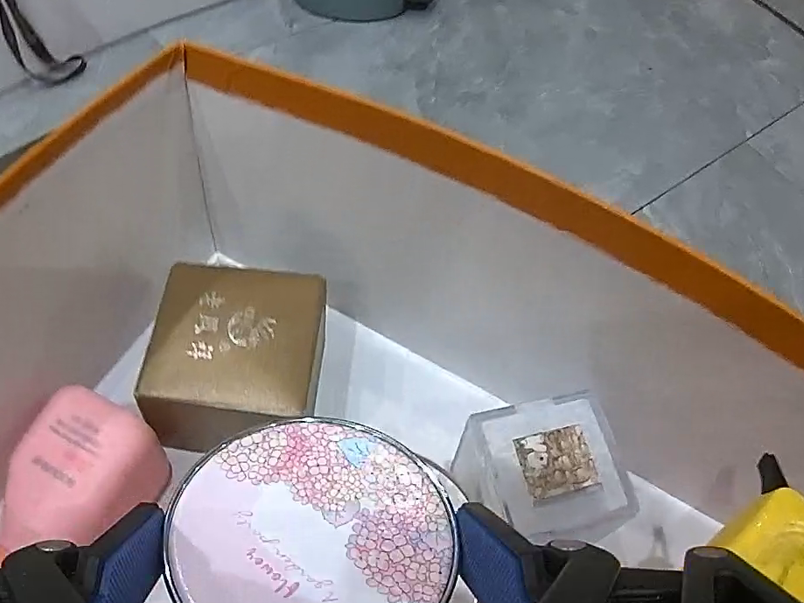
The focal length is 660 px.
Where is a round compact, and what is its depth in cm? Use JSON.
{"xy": [311, 548], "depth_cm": 13.4}
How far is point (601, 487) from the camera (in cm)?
18.1
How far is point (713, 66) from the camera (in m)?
1.12
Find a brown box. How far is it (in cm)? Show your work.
Position in the image: (233, 358)
Endpoints: (147, 352), (318, 369)
Apparent size = √((318 − 147)² + (369 − 352)²) = 172 px
Physical size ≈ 5.7 cm
Depth = focal length × physical size ÷ apparent size = 660 × 5.7 ÷ 172 = 21.9 cm
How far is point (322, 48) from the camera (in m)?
1.07
